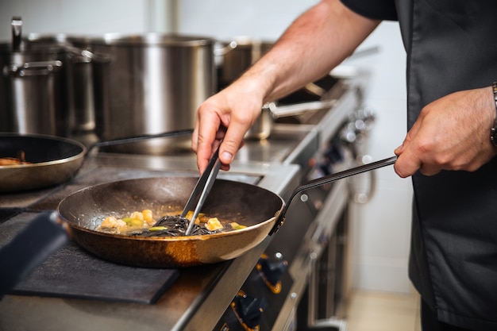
Input: So how far away from us is the spot at pixel 403,1 in this picture? Roughly is fine. Say it as you would aloud.
Output: One hundred fifty-three centimetres.
Input: The frying pan seen at 172,199 — depth? Roughly is fine. Say it as you would aloud.
Output: One hundred forty-six centimetres.
Input: How far off is the long pan handle seen at 329,180 from the metal tongs seen at 202,190? Roughly is fine. Say it as you would aloud.
Output: Nineteen centimetres.
Input: depth from camera for the long pan handle seen at 329,180
Roughly is fine. Say it as you would aloud.
Output: One hundred thirty-one centimetres.
Input: i need the depth for the metal tongs seen at 202,190
Roughly is fine. Say it as you would aloud.
Output: One hundred forty centimetres.
